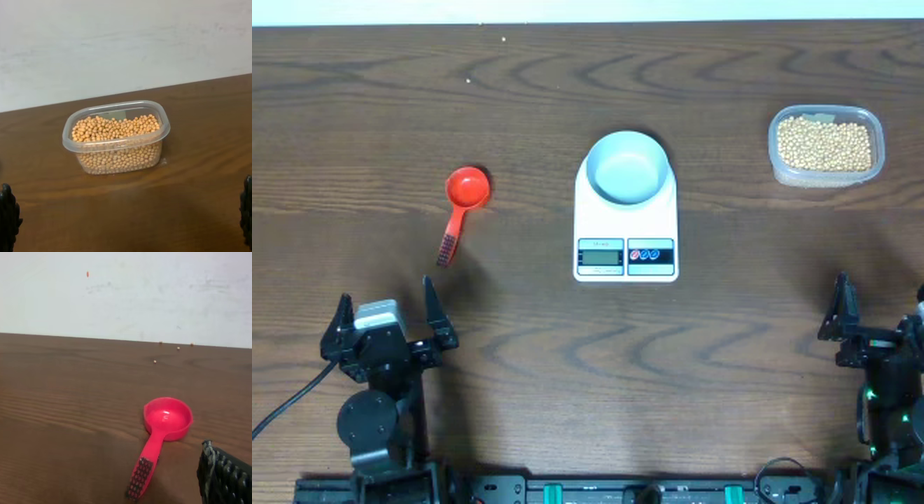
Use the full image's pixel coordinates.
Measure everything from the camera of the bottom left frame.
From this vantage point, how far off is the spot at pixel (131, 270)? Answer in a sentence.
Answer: From where the picture was taken, the spot at pixel (131, 270) is about 53.2 cm away.
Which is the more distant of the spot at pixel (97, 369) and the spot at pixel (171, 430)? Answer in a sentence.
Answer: From the camera's viewpoint, the farther of the spot at pixel (97, 369) and the spot at pixel (171, 430) is the spot at pixel (97, 369).
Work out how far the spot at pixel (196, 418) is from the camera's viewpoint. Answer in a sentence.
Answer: Relative to the camera, the spot at pixel (196, 418) sits at a depth of 36.2 cm.
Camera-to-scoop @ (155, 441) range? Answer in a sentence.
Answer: The camera sees the scoop @ (155, 441) at a depth of 29.7 cm.
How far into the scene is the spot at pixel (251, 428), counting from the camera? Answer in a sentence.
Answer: The estimated depth of the spot at pixel (251, 428) from the camera is 35.2 cm.
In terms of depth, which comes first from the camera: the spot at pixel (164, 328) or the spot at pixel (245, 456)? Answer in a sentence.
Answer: The nearer to the camera, of the spot at pixel (164, 328) and the spot at pixel (245, 456), is the spot at pixel (245, 456).
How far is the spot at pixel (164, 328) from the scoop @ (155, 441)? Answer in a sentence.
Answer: As the crow flies, the spot at pixel (164, 328) to the scoop @ (155, 441) is 36.2 cm.
